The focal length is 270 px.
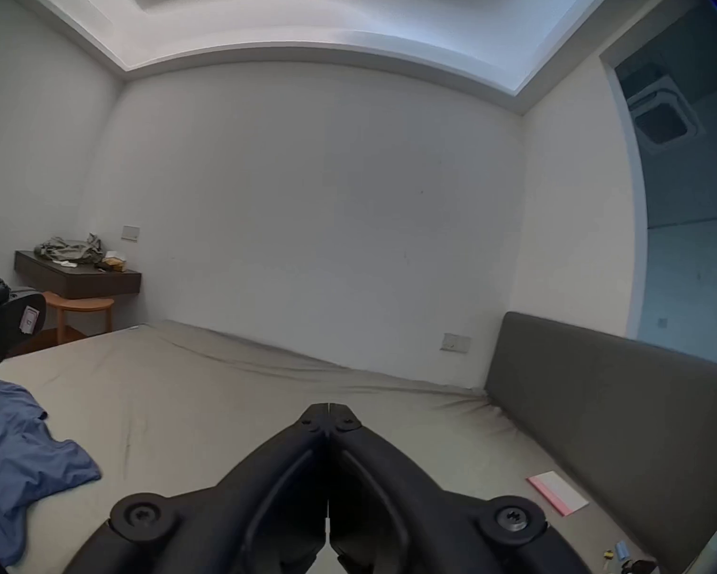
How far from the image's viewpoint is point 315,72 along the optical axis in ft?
4.520

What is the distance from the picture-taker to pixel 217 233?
4.578ft

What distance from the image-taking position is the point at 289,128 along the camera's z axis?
138.8cm

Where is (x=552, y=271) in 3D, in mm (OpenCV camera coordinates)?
(975, -81, 1129)

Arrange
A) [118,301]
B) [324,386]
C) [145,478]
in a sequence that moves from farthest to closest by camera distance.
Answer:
[118,301] → [324,386] → [145,478]

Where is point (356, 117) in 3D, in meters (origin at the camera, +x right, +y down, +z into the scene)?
(0.010, -1.006, 1.401)

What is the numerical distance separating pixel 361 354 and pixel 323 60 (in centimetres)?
186.9

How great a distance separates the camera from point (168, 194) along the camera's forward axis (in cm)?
136.8

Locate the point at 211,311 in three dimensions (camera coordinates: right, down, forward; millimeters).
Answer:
(-856, 144, 1410)

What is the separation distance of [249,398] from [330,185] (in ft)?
3.724

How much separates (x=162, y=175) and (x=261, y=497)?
198.1cm

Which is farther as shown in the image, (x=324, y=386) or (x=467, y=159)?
(x=467, y=159)

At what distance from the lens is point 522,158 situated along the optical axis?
1449 mm

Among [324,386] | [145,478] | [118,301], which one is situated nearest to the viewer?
[145,478]

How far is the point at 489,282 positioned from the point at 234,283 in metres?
1.464

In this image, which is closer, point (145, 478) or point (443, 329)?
point (145, 478)

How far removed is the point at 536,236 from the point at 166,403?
6.059ft

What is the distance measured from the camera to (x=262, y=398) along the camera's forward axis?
0.876 metres

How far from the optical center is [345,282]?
143.0 centimetres

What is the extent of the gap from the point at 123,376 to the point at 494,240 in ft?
6.194

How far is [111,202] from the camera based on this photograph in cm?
133.8

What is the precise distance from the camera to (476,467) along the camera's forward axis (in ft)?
2.262
